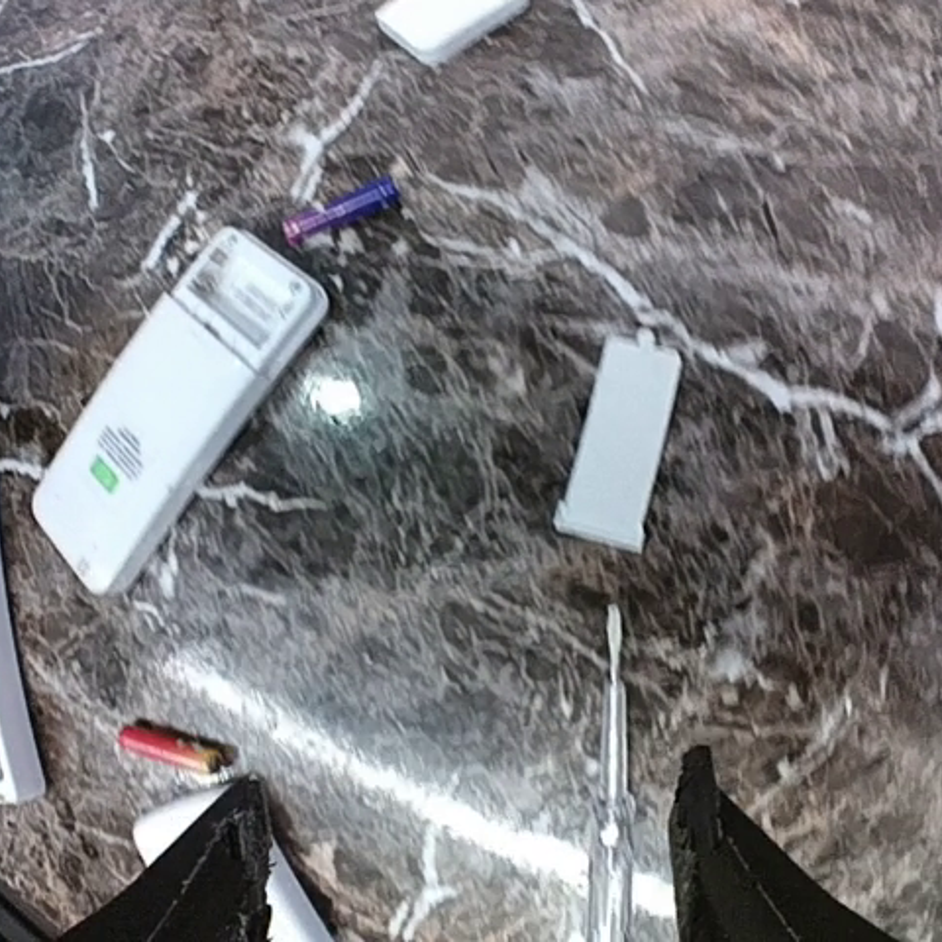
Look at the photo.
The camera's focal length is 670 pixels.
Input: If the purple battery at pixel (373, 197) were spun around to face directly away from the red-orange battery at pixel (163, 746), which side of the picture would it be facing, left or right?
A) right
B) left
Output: A)
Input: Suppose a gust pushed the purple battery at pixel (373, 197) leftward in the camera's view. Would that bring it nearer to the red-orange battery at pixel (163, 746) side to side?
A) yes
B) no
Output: A)
